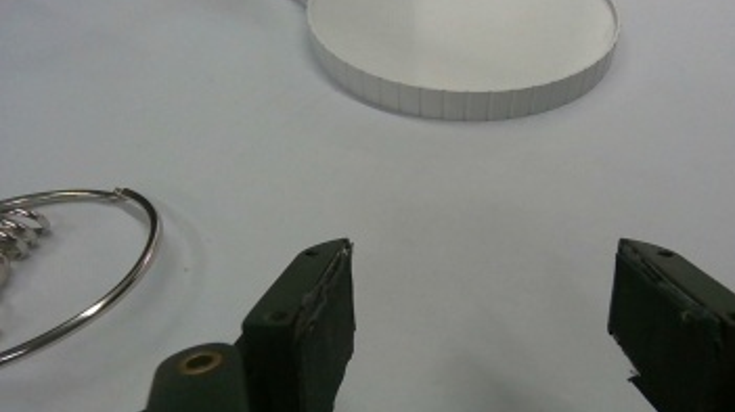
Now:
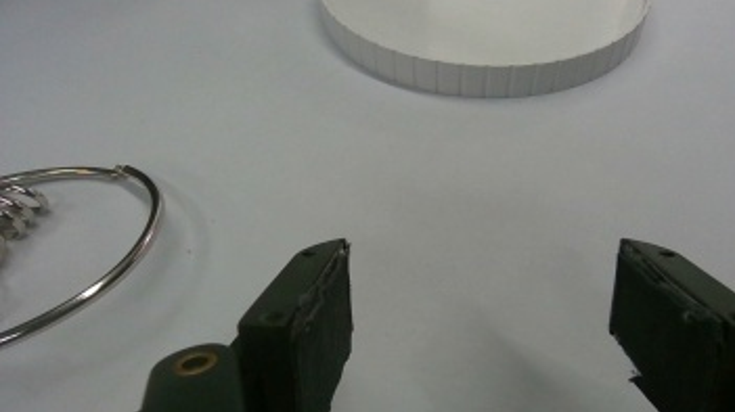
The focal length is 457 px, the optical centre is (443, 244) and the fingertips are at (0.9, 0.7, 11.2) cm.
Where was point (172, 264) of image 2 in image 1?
[169, 282]
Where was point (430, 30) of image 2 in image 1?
[416, 56]
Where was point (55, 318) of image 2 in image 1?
[57, 337]
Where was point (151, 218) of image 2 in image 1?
[151, 238]
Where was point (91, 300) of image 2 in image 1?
[92, 318]
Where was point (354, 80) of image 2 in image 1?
[343, 105]
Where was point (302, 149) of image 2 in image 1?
[294, 170]
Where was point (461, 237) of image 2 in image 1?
[452, 248]
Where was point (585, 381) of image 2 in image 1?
[576, 384]
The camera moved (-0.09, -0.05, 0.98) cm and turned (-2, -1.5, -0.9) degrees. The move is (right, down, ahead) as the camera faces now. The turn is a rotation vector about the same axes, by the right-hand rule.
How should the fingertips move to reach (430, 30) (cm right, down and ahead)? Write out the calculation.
Match in image 1: (416, 56)
Lens distortion: small
Corrected for the turn = (416, 56) rotated by (2, 1.5, 0.9) degrees = (431, 37)
Disparity in y = 37 - 30 = 7 px, too small to triangulate
Estimated depth ≈ 20.6 cm
Right of the camera = (x - centre x) · depth / focal length = (430 - 443) · 20.6 / 457 = -0.6 cm
Down from the camera = (y - centre y) · depth / focal length = (30 - 244) · 20.6 / 457 = -9.6 cm
From the fingertips = (right, down, depth) - fingertips = (-0.6, -9.6, 20.6) - (0.9, 0.7, 11.2) = (-1.5, -10.3, 9.4) cm
Would the fingertips close on that exact spot? no
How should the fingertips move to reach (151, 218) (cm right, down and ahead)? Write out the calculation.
Match in image 1: (151, 238)
Lens distortion: small
Corrected for the turn = (151, 238) rotated by (2, 1.5, 0.9) degrees = (167, 218)
Disparity in x = 167 - 151 = 16 px
Pixels from centre = 167 - 443 = -276 px
Depth = (focal length · move right - pixels from centre · move ahead) / disparity = (457 · (-0.09) - (-276) · 0.98) / 16 = (-41.13 - (-270.48)) / 16 = 229.35 / 16 = 14.3 cm
Right of the camera = (x - centre x) · depth / focal length = (151 - 443) · 14.3 / 457 = -9.1 cm
Down from the camera = (y - centre y) · depth / focal length = (218 - 244) · 14.3 / 457 = -0.8 cm
From the fingertips = (right, down, depth) - fingertips = (-9.1, -0.8, 14.3) - (0.9, 0.7, 11.2) = (-10.0, -1.5, 3.1) cm
Would the fingertips close on that exact spot? no
